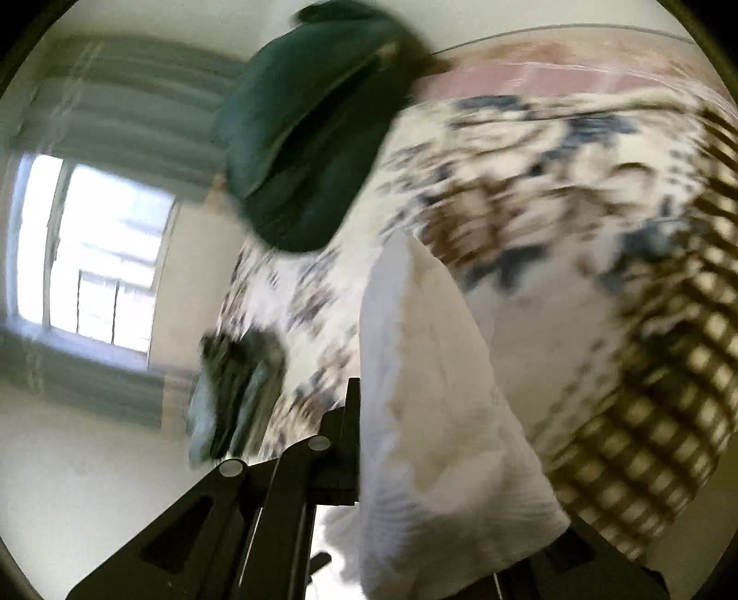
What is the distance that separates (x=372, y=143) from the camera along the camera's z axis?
502 mm

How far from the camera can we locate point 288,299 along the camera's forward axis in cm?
63.4

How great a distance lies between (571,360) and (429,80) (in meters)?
0.569

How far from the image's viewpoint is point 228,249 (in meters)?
1.635

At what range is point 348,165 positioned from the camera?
0.507 m

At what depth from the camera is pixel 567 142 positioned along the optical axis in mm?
189

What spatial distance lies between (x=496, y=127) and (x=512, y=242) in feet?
0.557

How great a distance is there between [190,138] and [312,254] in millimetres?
1364

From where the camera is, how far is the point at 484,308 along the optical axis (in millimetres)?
249

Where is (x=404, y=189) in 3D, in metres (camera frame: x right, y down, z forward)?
(0.055, -0.181, 0.390)

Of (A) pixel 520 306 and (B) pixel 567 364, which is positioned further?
(A) pixel 520 306

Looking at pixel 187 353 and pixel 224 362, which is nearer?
pixel 224 362

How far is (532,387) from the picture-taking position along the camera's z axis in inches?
7.61

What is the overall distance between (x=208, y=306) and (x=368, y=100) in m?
1.727

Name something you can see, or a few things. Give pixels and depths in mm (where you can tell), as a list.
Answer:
- window (92, 249)
- white pants (438, 415)
- dark crumpled garment (235, 393): 562 mm

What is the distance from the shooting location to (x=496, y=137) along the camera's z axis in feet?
0.878

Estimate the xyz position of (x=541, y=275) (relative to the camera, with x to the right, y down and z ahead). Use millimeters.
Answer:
(148, -31, 207)

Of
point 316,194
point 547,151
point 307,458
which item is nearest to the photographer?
point 307,458
